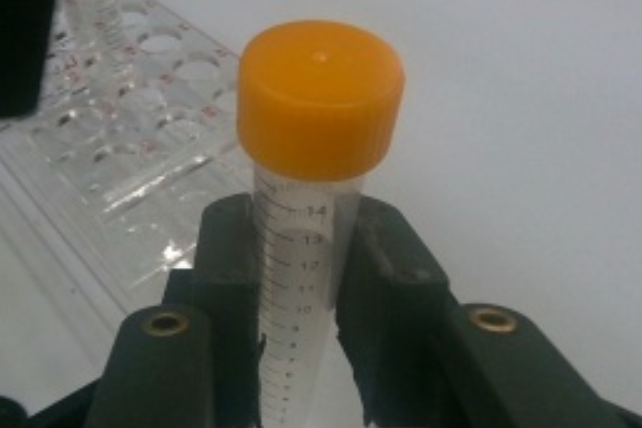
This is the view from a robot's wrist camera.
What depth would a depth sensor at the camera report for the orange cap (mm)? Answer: 56 millimetres
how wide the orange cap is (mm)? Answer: 17 millimetres
